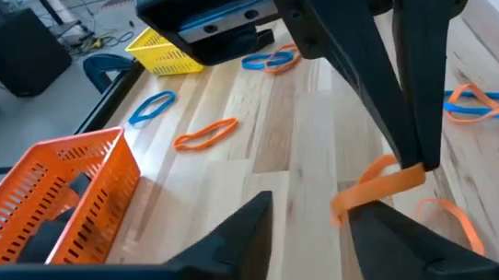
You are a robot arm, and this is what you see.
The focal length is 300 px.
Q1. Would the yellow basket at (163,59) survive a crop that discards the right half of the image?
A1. yes

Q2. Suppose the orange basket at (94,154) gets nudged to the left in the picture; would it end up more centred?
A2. no

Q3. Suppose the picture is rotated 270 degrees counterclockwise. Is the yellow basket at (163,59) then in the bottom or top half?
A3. top

